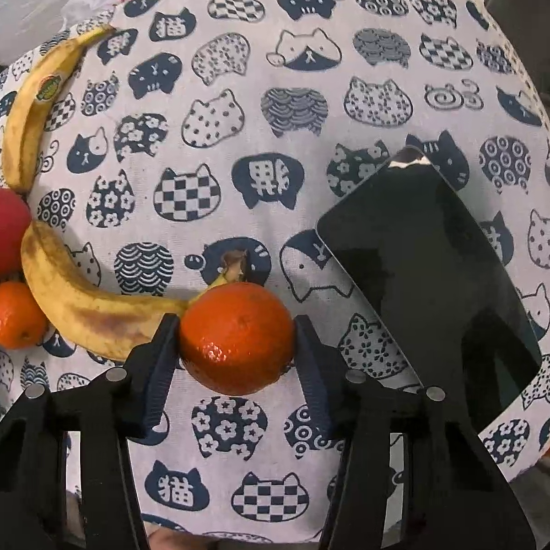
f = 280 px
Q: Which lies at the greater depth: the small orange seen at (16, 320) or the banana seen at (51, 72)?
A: The banana is farther.
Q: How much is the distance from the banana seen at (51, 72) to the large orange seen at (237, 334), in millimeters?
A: Best guess: 239 millimeters.
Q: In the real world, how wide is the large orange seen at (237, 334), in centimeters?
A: Looks like 4.5 centimeters.
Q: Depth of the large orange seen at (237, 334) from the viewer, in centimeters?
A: The depth is 9.9 centimeters.
